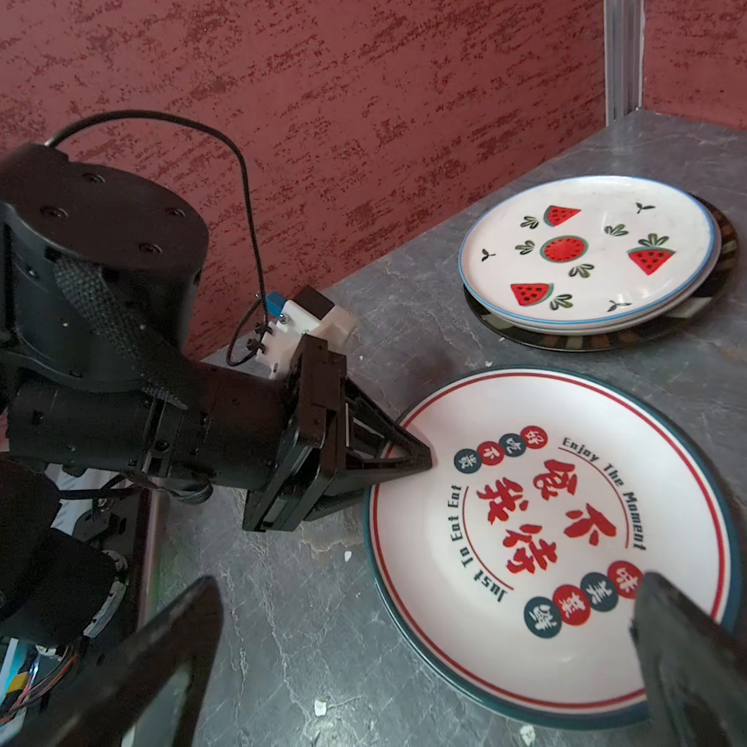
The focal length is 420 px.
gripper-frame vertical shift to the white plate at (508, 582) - 0.12 metres down
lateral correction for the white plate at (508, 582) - right
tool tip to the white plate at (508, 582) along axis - 0.10 metres
